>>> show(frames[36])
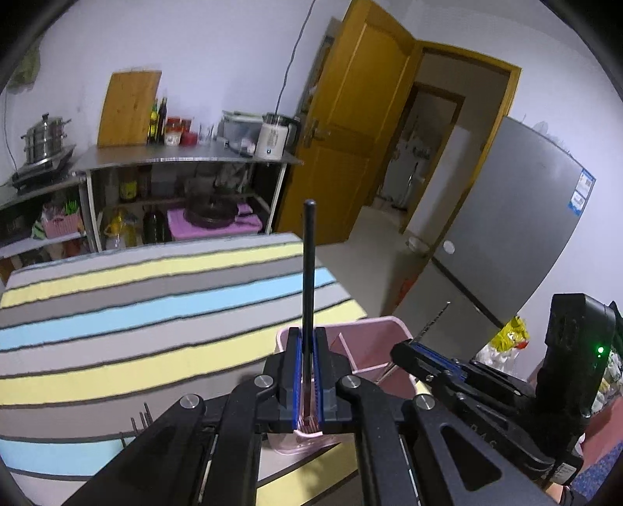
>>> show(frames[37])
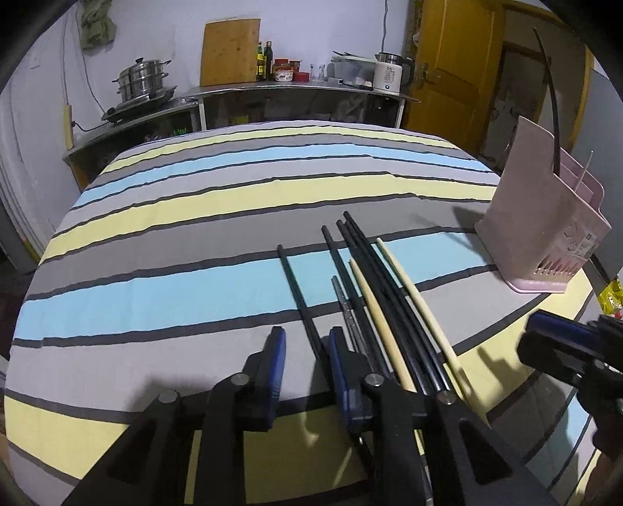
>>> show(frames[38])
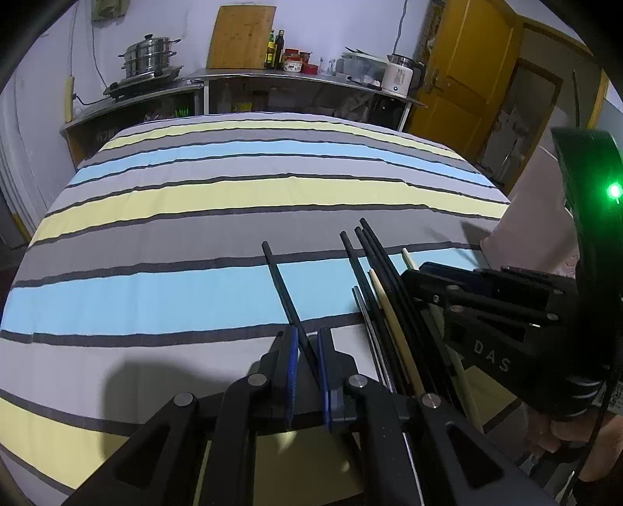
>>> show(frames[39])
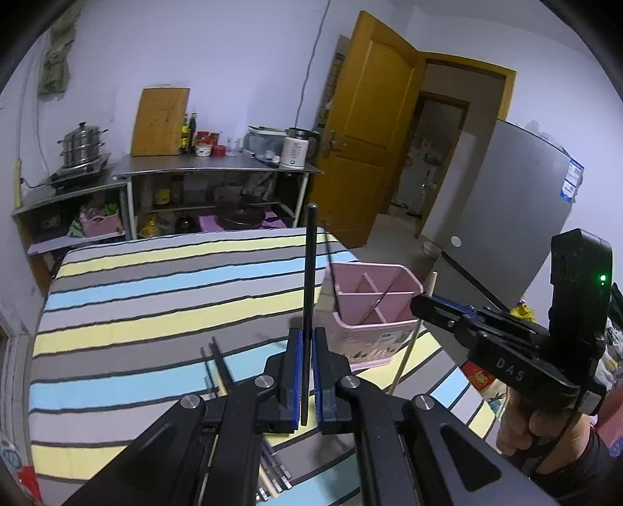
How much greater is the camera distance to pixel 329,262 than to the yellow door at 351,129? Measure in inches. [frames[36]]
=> 19.8
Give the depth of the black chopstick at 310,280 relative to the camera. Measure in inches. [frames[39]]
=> 4.0
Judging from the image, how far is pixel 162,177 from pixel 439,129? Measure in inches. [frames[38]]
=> 64.5
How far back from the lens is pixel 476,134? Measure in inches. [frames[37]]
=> 51.1
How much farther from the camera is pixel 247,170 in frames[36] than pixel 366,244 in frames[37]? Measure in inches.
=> 47.8
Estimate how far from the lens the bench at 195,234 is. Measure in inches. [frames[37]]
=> 6.9
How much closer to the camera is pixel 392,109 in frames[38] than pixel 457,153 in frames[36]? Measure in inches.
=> 37.1
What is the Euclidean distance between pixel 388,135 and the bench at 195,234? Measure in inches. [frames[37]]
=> 15.8
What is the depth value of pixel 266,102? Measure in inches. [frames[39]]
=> 51.4
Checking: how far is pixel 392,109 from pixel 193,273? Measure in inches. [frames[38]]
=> 59.2
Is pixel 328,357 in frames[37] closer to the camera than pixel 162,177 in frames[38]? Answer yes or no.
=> yes
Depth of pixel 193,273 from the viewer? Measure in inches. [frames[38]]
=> 5.5
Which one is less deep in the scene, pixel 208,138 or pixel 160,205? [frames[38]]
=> pixel 160,205
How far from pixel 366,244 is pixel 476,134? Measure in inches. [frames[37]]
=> 79.0
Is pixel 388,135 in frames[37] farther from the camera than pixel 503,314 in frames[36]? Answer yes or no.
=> no
